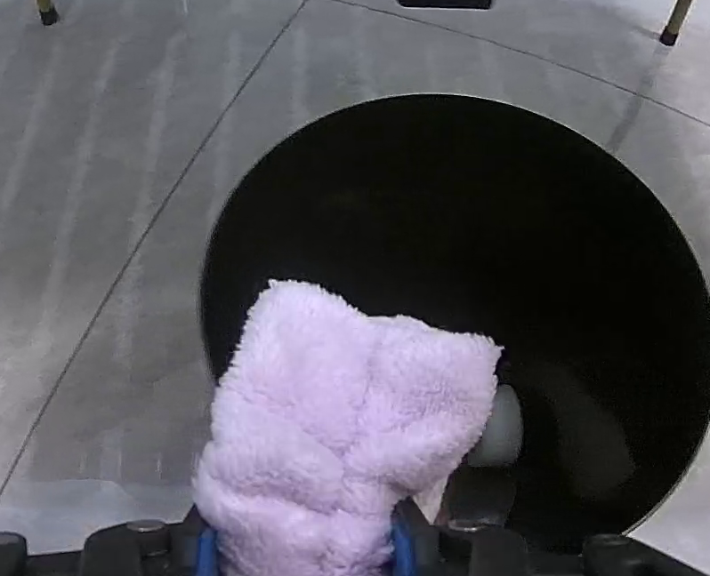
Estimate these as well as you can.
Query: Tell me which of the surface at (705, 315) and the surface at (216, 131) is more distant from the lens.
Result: surface at (216, 131)
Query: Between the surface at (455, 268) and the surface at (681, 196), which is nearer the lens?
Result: surface at (455, 268)
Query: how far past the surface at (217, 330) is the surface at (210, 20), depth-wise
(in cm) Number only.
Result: 50
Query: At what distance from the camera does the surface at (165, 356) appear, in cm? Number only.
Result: 53
